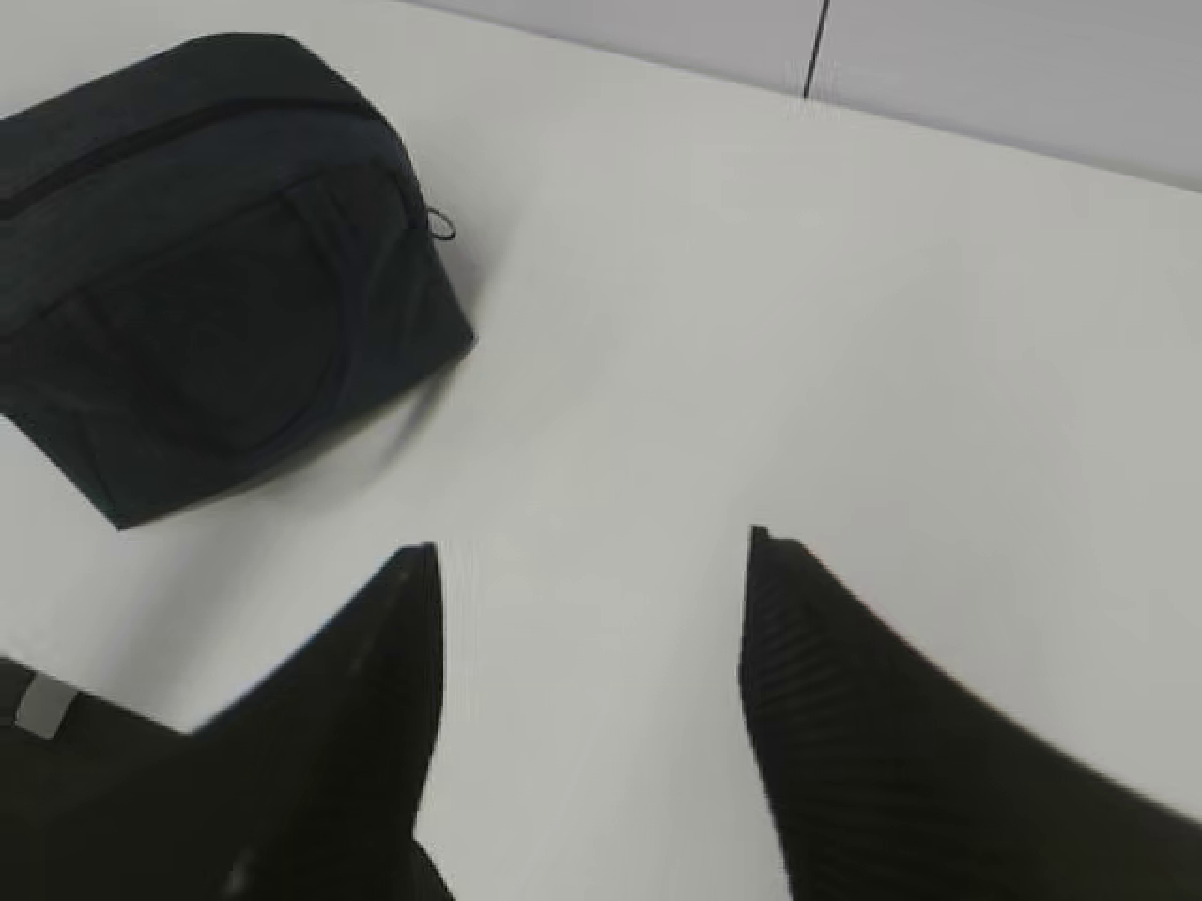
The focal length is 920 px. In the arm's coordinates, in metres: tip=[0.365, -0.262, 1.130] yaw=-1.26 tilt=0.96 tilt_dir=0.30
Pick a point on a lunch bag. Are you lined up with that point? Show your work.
Lunch bag: pixel (209, 263)
Spot straight below the gripper: (573, 865)
Offset right in the image ≈ -0.161 m
Offset up in the image ≈ 0.230 m
Image right, in the arm's axes = (cos(yaw), sin(yaw)) = (cos(-1.26), sin(-1.26)) = (0.306, -0.952)
Image up, in the arm's axes = (-sin(yaw), cos(yaw)) = (0.952, 0.306)
Move = offset right * image right + offset up * image up = -0.161 * (0.306, -0.952) + 0.230 * (0.952, 0.306) = (0.170, 0.224) m
New position = tip + move = (0.365, -0.262) + (0.170, 0.224) = (0.535, -0.038) m
Distance to move = sqrt(0.170^2 + 0.224^2) = 0.281 m
Lined up (within 0.02 m)? 0.281 >= 0.02, so no
